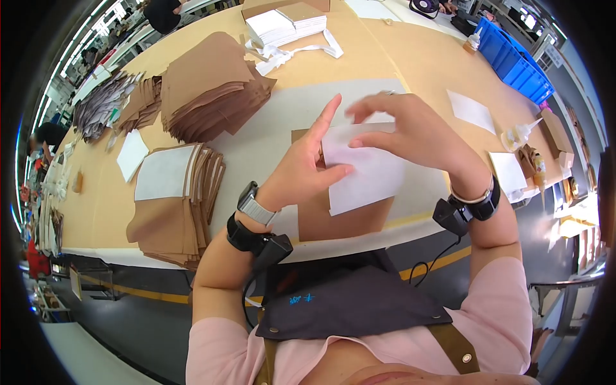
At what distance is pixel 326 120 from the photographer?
0.224 m

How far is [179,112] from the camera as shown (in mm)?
287

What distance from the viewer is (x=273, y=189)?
23.8cm

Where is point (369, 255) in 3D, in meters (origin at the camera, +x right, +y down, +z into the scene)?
(0.142, 0.148, 0.469)

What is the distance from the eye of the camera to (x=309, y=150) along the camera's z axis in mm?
228

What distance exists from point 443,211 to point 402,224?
0.130 metres

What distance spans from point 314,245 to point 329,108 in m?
0.221

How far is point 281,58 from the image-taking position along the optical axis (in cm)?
45.2

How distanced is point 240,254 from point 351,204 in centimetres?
18.3

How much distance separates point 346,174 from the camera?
25.5 cm

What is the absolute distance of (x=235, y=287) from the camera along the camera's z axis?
266 mm

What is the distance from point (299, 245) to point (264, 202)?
121mm

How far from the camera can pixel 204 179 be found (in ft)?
1.095

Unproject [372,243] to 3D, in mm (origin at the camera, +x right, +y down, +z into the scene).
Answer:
(109, 84, 340)

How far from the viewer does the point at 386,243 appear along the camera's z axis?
34.4cm

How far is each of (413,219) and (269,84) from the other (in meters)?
0.448

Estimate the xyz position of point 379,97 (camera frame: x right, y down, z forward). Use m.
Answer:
(0.071, -0.105, 0.182)
